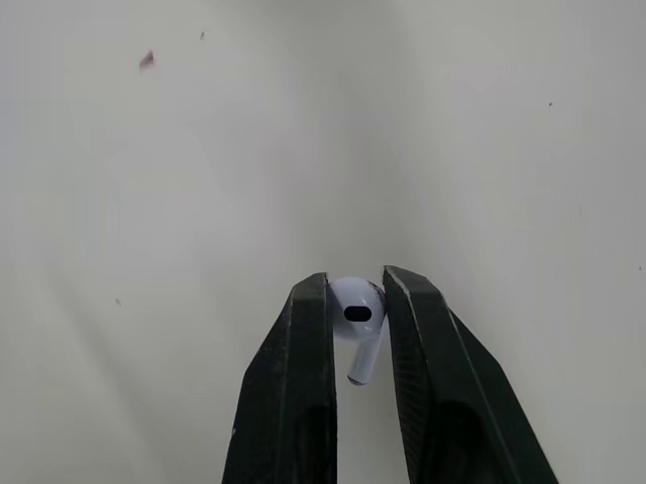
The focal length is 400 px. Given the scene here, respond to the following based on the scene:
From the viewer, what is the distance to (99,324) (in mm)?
149

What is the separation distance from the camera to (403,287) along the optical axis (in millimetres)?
83

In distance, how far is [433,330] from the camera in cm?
7.0

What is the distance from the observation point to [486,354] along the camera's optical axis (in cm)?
6.7

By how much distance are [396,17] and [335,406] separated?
15.8 centimetres

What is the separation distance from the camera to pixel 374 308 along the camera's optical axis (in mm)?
94

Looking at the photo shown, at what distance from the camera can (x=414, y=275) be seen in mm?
90

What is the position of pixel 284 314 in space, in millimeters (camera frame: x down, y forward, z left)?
(14, 78, 8)

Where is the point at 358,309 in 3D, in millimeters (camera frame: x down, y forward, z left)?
(16, 95, -8)

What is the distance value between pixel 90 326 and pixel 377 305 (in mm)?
117

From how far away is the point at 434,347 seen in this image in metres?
0.067

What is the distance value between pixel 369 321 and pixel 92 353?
0.116 meters

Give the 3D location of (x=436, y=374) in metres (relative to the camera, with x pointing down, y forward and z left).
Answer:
(0.021, 0.063, -0.018)

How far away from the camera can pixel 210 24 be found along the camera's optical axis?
5.93 inches

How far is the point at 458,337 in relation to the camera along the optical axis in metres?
0.069
